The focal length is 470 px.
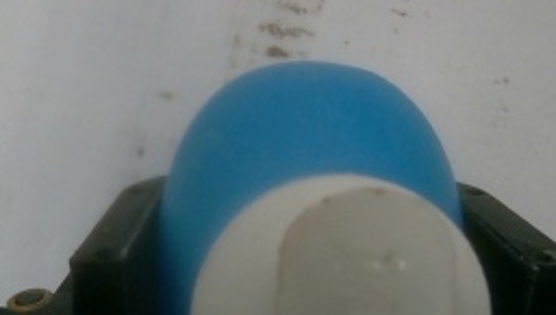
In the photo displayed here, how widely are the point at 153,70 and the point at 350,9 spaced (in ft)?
0.34

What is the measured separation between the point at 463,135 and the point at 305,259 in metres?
0.21

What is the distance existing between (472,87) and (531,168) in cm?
5.3

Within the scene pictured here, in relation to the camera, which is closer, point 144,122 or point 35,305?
point 35,305

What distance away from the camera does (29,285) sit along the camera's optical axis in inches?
9.37

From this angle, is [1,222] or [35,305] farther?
[1,222]

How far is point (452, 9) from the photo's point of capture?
0.25 m

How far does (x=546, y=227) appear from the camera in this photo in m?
0.26

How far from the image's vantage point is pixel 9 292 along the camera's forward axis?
0.779ft

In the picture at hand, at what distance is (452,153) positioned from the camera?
25.1 centimetres

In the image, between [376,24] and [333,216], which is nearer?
[333,216]

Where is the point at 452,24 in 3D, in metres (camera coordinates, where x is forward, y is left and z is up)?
(0.251, -0.089, 0.067)

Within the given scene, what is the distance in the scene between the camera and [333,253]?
6.0 centimetres

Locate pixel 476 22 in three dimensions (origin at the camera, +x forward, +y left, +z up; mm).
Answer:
(251, -101, 68)

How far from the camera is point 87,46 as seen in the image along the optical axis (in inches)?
9.42

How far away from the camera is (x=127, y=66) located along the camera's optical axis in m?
0.24

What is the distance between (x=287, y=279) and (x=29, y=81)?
0.23 metres

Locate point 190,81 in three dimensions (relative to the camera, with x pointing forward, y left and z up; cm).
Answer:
(24.2, 4.5, 3.8)

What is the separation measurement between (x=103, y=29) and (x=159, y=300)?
0.19 meters

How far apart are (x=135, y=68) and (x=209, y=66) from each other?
38 mm

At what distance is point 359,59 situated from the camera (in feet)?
0.81
